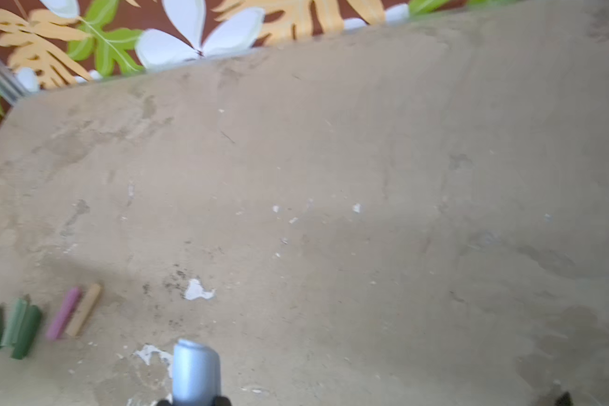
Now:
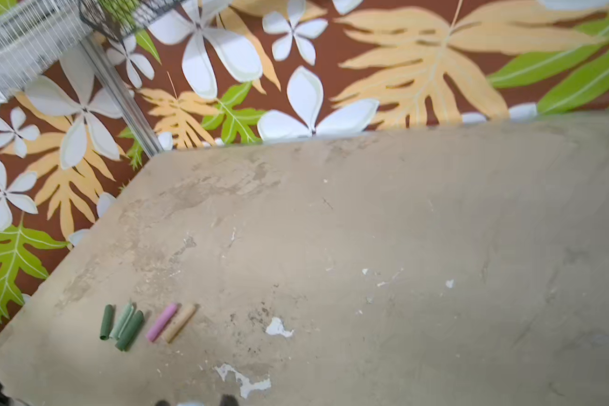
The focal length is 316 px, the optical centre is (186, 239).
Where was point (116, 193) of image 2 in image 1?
out of view
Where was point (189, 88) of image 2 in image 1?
[40, 5]
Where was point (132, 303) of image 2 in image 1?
[24, 296]
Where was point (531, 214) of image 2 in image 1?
[418, 122]
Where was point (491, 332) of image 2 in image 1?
[398, 252]
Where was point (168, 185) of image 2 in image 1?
[42, 138]
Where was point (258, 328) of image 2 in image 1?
[176, 296]
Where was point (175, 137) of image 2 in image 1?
[39, 74]
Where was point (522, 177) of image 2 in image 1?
[406, 84]
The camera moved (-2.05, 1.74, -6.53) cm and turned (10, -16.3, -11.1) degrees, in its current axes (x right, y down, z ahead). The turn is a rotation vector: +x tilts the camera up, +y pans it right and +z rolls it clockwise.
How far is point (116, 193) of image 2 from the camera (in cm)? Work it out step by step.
Same point in image 1: out of view, so can't triangulate
Depth ≈ 88.0 cm
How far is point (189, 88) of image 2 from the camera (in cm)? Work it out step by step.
Same point in image 1: (40, 5)
Lens distortion: small, but non-square pixels can throw off triangulation
Depth ≈ 69.2 cm
